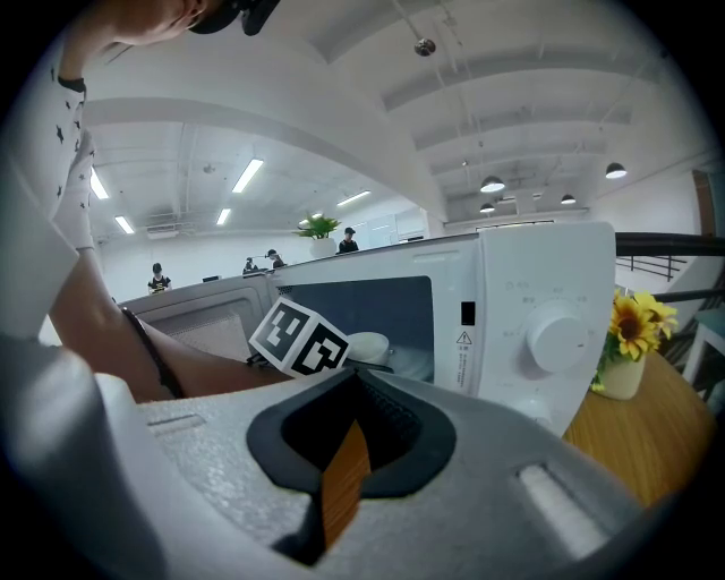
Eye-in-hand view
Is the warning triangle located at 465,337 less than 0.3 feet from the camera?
No.
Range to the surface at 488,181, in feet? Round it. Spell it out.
Nine feet.
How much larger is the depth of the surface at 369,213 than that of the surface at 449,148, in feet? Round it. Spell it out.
Six feet.
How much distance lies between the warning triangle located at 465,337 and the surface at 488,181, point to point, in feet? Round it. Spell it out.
Fourteen feet.
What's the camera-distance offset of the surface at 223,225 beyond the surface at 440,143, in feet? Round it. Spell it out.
Three feet.
